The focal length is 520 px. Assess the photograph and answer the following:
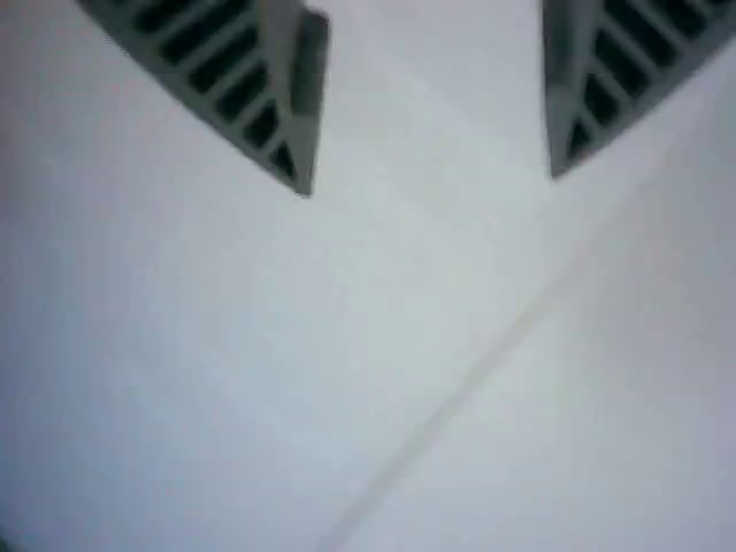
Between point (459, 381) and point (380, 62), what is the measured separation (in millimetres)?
120

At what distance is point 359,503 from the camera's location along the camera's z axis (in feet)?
0.544

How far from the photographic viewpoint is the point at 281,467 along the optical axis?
6.20 inches

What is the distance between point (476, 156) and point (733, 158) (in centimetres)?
15.6

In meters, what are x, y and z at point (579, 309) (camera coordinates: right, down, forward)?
(0.092, 0.017, 0.217)

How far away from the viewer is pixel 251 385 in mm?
157

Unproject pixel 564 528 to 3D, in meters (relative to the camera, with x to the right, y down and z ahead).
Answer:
(0.078, 0.097, 0.197)

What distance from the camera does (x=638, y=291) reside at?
0.233 meters

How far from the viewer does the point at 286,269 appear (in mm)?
167

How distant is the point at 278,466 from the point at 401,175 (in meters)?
0.107

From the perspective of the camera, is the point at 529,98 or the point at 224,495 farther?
the point at 529,98

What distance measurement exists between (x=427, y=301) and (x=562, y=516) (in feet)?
0.320

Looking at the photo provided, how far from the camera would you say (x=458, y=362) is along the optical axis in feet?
0.620

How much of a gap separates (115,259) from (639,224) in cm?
21.8

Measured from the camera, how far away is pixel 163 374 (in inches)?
5.85

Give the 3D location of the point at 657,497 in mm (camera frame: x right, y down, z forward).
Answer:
(127, 96, 221)

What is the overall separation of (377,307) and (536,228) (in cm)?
8.1

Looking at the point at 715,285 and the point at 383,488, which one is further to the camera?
the point at 715,285

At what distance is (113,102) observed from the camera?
0.502 ft

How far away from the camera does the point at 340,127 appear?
0.600 feet
